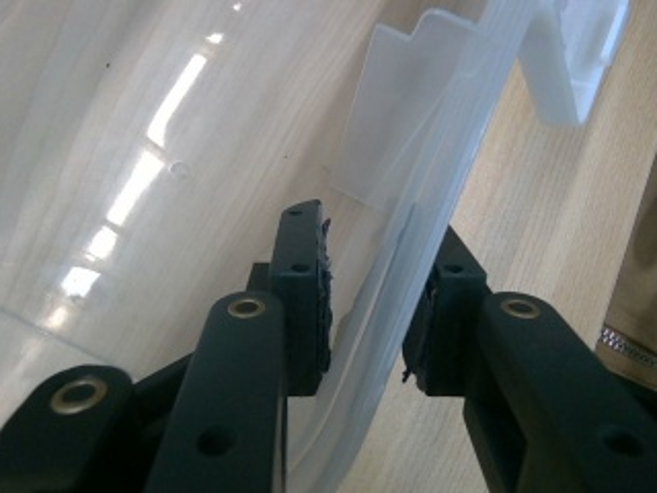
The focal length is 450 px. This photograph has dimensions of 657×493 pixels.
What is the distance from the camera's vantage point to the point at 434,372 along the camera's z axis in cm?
8.7

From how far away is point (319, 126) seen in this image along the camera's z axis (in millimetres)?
176

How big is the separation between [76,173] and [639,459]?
180 mm

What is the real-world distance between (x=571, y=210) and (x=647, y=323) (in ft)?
0.244

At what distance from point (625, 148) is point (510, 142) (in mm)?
50

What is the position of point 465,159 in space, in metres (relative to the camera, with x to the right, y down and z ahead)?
(0.020, -0.013, 0.065)

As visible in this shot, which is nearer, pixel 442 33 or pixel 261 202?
pixel 442 33

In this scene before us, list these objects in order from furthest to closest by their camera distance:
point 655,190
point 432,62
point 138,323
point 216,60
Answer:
1. point 655,190
2. point 216,60
3. point 138,323
4. point 432,62

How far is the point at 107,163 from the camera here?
0.545ft

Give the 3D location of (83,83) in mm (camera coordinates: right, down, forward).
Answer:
(-95, -63, 171)

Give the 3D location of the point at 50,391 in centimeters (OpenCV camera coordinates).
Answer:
(-3.7, 1.9, 5.8)

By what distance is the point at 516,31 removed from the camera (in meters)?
0.071

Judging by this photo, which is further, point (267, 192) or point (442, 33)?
point (267, 192)

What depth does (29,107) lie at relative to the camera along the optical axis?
167mm

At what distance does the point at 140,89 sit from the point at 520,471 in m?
0.175

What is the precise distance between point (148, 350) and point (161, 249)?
3.6cm

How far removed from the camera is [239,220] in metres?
0.167

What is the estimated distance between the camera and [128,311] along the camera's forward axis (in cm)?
15.7

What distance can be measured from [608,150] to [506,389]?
0.531 feet

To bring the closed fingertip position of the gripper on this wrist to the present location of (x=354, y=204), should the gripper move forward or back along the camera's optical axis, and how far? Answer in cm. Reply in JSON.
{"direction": "forward", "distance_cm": 5.8}

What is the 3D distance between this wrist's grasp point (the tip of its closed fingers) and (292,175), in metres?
0.071

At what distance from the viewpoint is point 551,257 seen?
175 millimetres

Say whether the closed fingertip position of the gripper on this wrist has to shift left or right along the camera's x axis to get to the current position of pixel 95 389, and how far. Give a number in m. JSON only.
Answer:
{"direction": "left", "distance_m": 0.040}

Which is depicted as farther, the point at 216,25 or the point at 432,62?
the point at 216,25

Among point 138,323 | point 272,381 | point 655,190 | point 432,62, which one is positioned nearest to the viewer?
point 272,381

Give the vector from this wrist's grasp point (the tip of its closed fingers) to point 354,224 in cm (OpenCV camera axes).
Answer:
(0.1, -1.6, 5.7)

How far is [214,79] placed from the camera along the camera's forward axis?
17.6 cm
